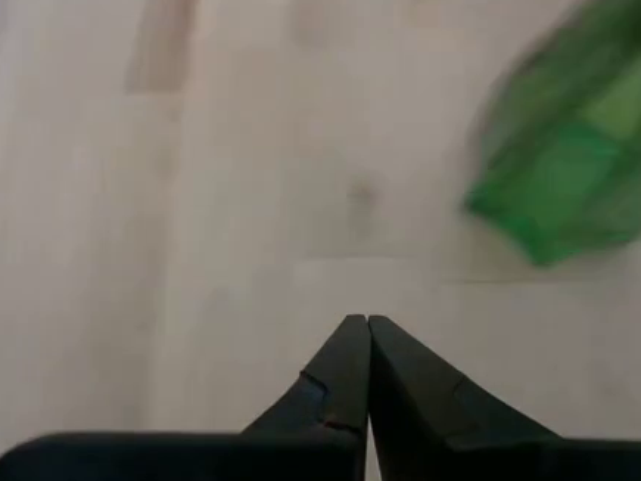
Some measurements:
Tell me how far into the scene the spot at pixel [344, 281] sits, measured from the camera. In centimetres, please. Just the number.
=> 16.9
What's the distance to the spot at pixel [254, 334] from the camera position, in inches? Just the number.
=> 6.5
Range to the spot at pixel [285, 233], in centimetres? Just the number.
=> 17.8
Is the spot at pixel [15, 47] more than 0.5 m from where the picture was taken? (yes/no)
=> No
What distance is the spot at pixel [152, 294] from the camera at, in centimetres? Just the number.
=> 17.4
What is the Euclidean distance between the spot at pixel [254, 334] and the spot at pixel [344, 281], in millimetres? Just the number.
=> 37
